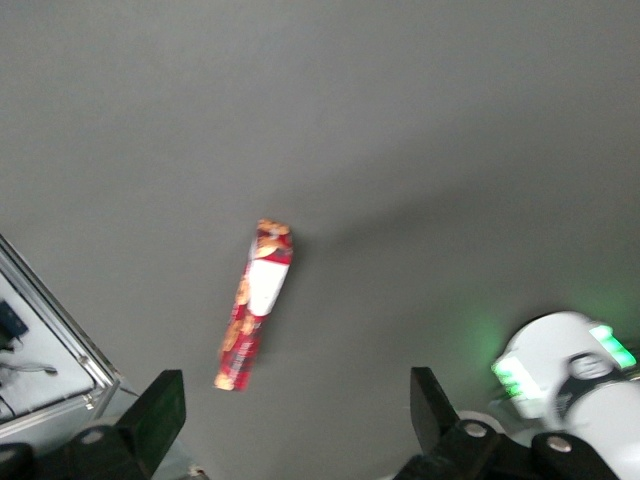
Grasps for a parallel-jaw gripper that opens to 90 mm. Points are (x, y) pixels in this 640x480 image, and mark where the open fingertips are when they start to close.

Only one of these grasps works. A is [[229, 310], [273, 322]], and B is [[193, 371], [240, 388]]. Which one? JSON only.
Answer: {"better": "A", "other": "slips"}

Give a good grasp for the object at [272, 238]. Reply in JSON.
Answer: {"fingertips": [[227, 304], [277, 324]]}

